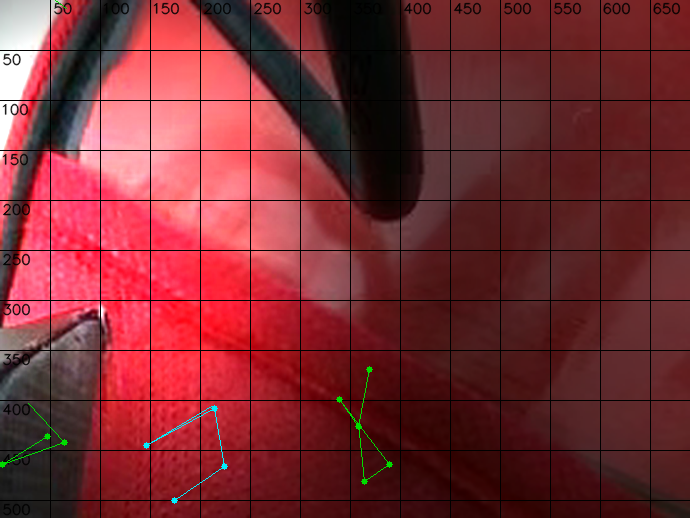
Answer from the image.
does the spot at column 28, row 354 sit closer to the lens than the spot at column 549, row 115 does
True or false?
True.
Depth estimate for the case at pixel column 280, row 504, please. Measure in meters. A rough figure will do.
0.10 meters.
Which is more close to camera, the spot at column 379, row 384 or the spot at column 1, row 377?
The spot at column 1, row 377.
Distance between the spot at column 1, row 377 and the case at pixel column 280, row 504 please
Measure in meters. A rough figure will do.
0.03 meters.
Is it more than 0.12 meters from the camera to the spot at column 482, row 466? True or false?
False.
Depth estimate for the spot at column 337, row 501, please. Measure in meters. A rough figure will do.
0.10 meters.
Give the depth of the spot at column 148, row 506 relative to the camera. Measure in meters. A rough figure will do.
0.10 meters.
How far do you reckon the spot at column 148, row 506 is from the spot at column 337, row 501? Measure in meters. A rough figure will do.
0.02 meters.
